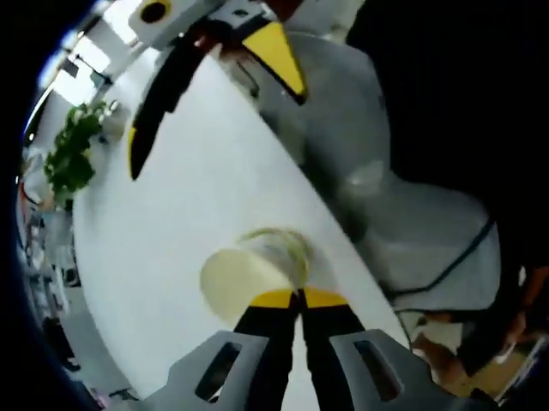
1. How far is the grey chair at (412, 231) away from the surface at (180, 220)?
363 mm
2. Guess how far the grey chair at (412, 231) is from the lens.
176 mm
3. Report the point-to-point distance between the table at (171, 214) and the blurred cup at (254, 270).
286 mm
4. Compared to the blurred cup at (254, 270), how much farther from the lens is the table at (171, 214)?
190 mm
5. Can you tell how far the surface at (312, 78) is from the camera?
198 mm
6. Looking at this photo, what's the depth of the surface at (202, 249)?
277 mm
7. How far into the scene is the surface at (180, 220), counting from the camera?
292 mm
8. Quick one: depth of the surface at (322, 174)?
273 mm
